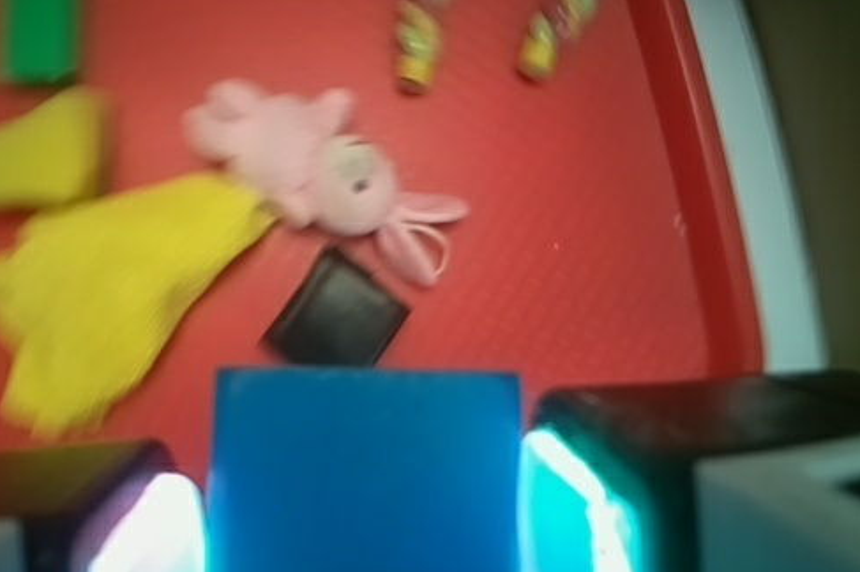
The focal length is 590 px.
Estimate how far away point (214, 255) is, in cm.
21.5
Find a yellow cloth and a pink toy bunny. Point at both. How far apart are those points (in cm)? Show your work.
Yellow cloth: pixel (101, 278), depth ≈ 20.6 cm
Pink toy bunny: pixel (329, 180), depth ≈ 20.5 cm
Offset across the image ≈ 8.8 cm
Depth offset = 20.6 − 20.5 = 0.1 cm
Total distance = √(offset across the image² + depth offset²) = √(8.8² + 0.1²) = 8.8 cm
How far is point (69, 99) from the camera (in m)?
0.208
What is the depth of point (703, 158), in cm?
23.9
